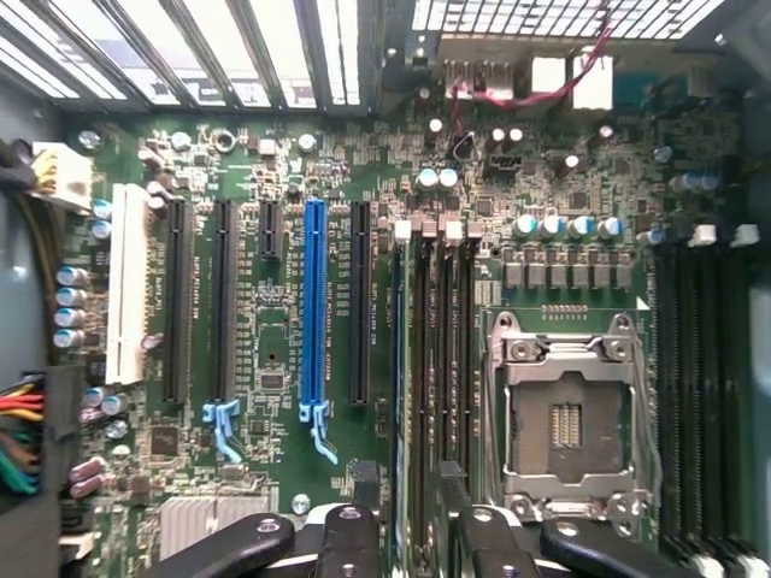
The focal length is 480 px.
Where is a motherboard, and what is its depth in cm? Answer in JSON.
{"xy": [311, 304], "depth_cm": 21.2}
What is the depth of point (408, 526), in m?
0.213
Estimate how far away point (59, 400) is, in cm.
19.6
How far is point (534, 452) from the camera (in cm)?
21.7
